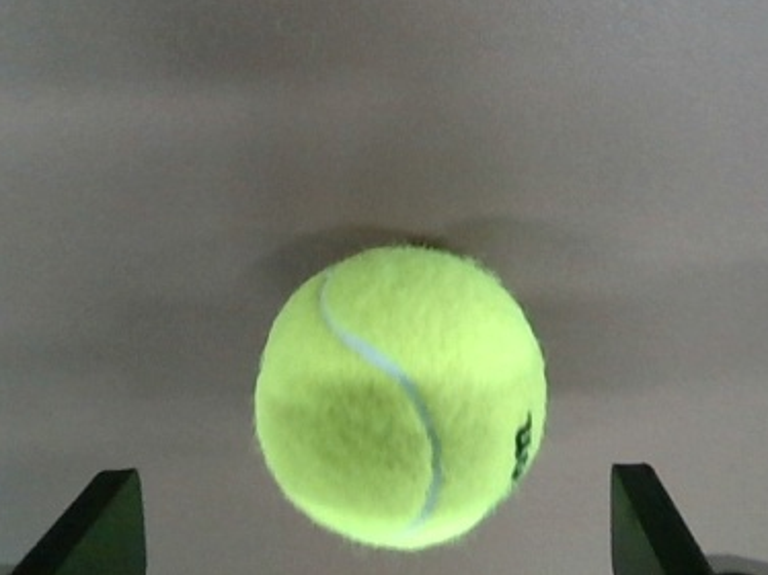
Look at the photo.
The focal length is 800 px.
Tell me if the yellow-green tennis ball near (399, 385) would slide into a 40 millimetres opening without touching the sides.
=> nope
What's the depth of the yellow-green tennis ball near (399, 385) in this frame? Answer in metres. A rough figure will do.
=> 0.16 metres
